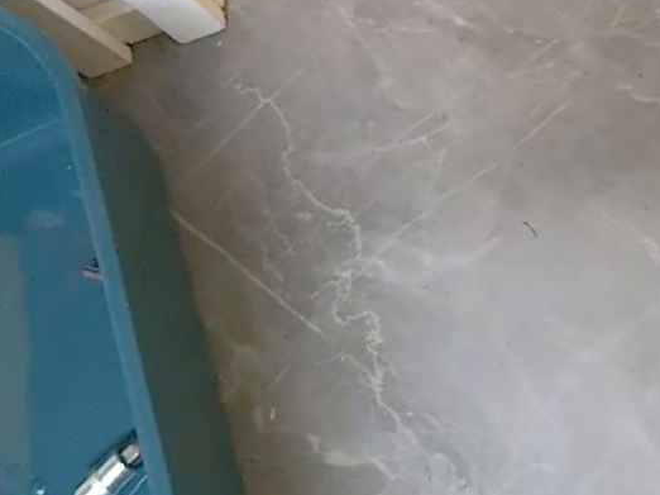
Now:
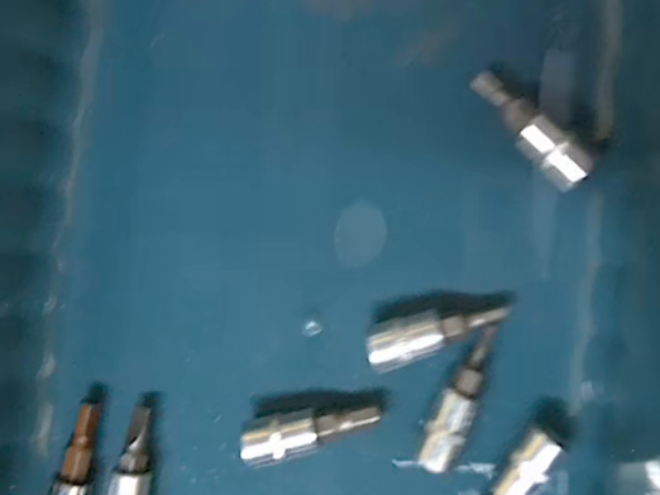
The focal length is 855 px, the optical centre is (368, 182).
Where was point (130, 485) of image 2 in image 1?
out of view
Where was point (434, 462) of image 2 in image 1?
out of view
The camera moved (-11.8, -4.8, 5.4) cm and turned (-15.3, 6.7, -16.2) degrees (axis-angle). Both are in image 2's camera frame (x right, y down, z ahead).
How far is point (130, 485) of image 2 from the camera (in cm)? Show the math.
In image 1: out of view, so can't triangulate
Estimated depth ≈ 21.8 cm
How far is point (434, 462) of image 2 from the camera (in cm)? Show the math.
In image 1: out of view, so can't triangulate
Estimated depth ≈ 20.8 cm
